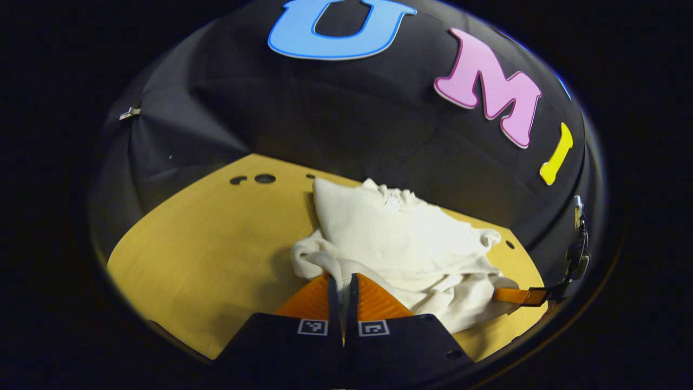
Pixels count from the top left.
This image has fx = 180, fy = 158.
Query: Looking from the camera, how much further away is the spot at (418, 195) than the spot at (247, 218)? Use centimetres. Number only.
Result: 21
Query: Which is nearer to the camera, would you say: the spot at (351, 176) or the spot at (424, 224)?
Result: spot at (424, 224)
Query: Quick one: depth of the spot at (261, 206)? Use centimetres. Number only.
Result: 32
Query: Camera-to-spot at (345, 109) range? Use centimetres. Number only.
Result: 34
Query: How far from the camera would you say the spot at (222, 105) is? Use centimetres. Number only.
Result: 34
